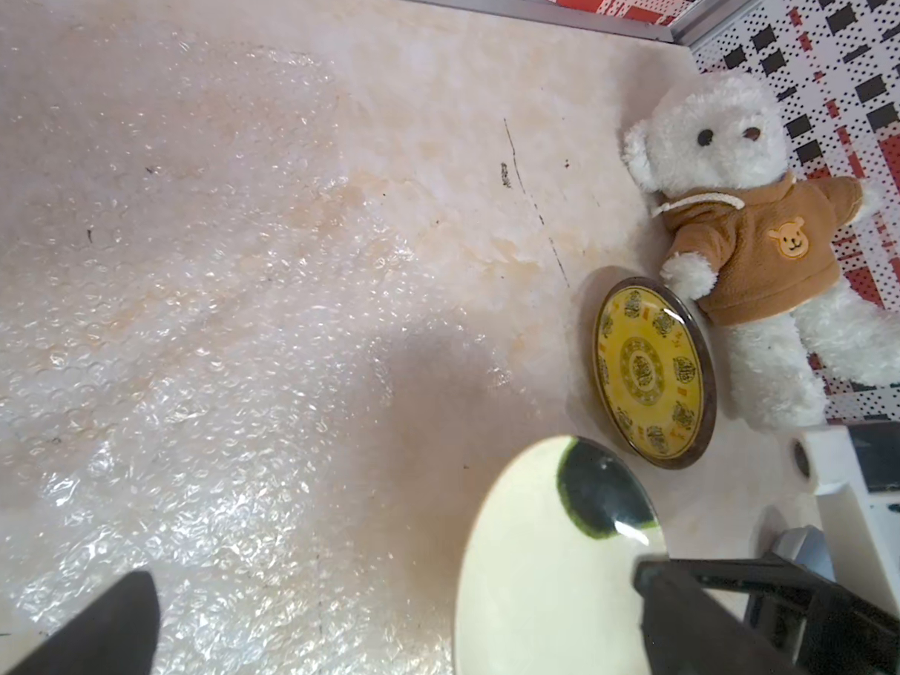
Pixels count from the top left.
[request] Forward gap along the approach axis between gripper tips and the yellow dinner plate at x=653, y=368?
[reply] 308 mm.
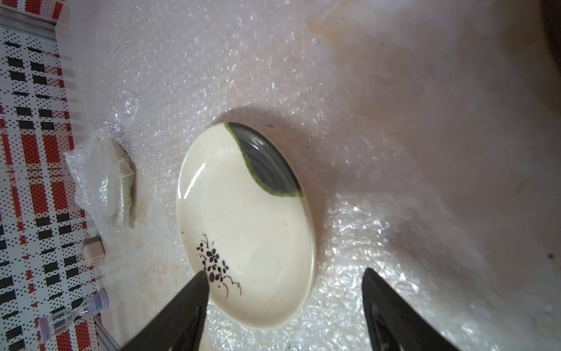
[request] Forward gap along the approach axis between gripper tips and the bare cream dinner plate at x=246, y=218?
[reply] 70 mm.
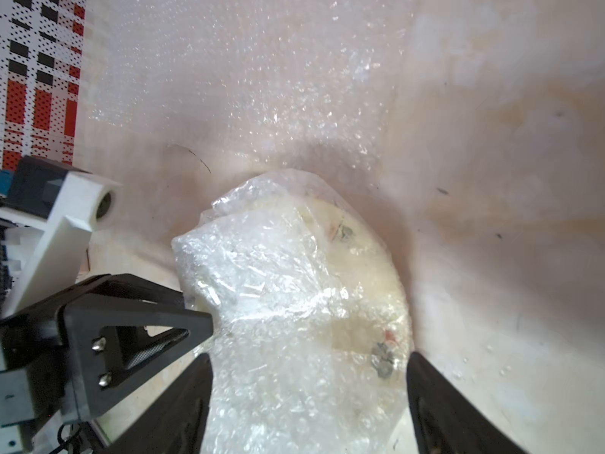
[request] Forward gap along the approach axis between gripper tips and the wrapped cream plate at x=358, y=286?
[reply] 53 mm.
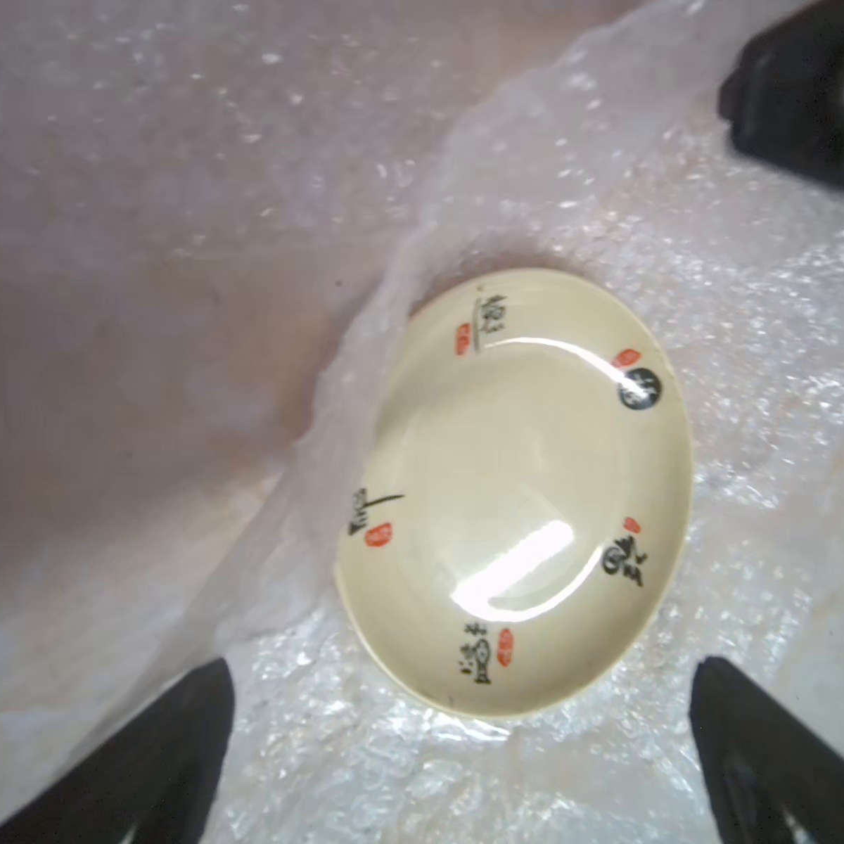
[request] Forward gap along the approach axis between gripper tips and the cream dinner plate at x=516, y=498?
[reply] 91 mm.
